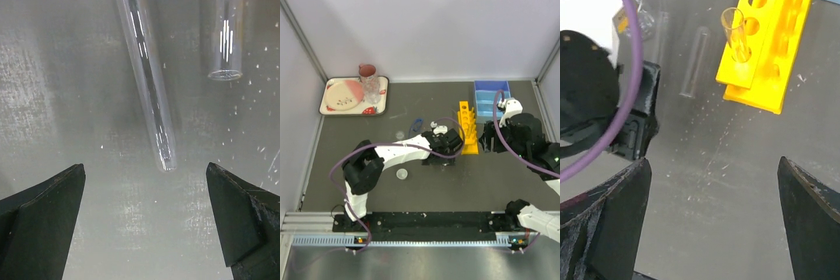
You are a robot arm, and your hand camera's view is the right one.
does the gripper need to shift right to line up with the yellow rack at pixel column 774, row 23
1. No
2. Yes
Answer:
2
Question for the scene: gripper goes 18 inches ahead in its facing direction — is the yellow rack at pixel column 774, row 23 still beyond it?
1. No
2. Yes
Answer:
1
